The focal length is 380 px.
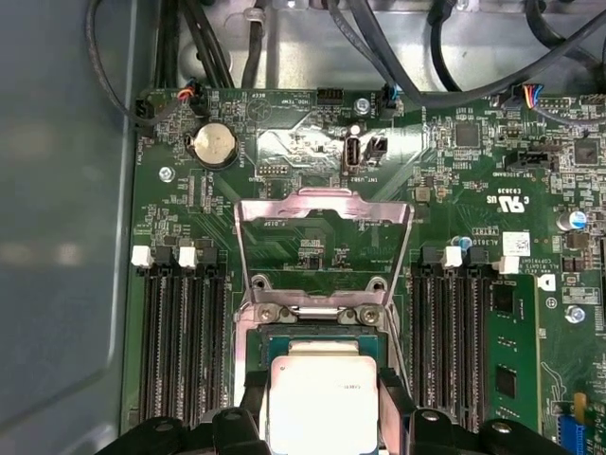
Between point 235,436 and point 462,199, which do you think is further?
point 462,199

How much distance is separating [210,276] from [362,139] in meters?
0.097

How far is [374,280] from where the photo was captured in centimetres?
17.7

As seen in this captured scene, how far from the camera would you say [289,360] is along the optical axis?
0.148 meters

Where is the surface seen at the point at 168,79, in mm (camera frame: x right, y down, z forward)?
(-72, -82, 201)

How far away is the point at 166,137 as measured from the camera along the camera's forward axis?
0.184 metres

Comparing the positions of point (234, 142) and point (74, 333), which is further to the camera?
point (234, 142)

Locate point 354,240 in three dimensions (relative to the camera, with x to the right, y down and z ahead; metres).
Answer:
(0.025, 0.004, 0.179)

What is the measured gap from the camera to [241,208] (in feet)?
0.424

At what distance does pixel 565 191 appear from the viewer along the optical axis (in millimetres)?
180

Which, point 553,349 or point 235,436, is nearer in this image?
point 235,436

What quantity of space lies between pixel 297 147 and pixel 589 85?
0.523ft

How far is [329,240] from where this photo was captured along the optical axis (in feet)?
0.587

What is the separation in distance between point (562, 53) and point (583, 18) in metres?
0.060

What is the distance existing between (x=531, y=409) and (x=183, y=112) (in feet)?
0.653

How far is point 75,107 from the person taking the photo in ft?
0.459

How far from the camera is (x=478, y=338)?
0.554 ft
